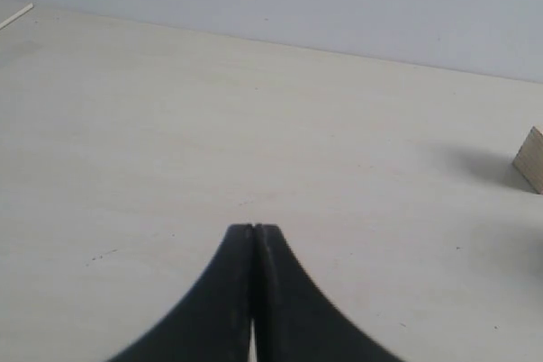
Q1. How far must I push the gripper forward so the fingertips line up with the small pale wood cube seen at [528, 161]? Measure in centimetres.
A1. Approx. 32.6 centimetres

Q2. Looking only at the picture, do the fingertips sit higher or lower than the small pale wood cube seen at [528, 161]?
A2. Lower

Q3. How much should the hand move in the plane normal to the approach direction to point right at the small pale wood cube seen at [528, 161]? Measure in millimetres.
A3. Right: 283 millimetres, down: 113 millimetres

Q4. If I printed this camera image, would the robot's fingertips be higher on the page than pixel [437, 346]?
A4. Yes

